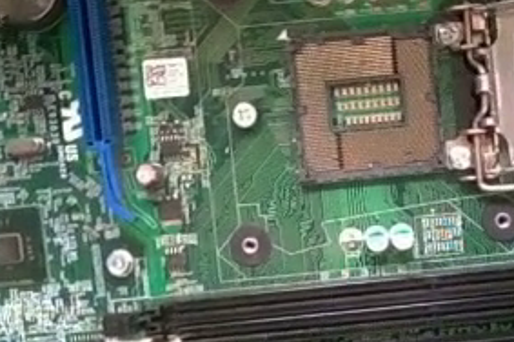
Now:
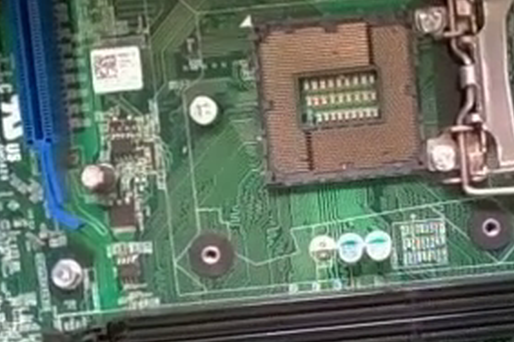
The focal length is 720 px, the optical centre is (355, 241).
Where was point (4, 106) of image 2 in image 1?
[64, 111]
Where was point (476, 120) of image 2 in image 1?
[490, 124]
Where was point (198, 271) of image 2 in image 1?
[239, 261]
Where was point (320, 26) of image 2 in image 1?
[349, 39]
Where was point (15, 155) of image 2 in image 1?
[73, 155]
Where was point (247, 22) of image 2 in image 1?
[284, 36]
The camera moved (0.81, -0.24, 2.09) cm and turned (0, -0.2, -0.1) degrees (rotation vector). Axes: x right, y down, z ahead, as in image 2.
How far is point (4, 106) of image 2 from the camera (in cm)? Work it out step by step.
Same point in image 1: (64, 111)
Lens distortion: small
Corrected for the turn = (64, 111) rotated by (0, 0.2, 0.1) degrees = (67, 111)
Disparity in x = 67 - 4 = 63 px
Pixels from centre = 67 - 355 = -288 px
Depth = (focal length × move right - pixels from centre × move ahead) / disparity = (720 × 0.81 - (-288) × 2.09) / 63 = (583.2 - (-601.92)) / 63 = 1185.12 / 63 = 18.8 cm
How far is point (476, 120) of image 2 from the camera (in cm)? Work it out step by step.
Same point in image 1: (490, 124)
Lens distortion: small
Corrected for the turn = (490, 124) rotated by (0, 0.2, 0.1) degrees = (493, 124)
Disparity in x = 493 - 476 = 17 px
Pixels from centre = 493 - 355 = 138 px
Depth = (focal length × move right - pixels from centre × move ahead) / disparity = (720 × 0.81 - 138 × 2.09) / 17 = (583.2 - 288.42) / 17 = 294.78 / 17 = 17.3 cm
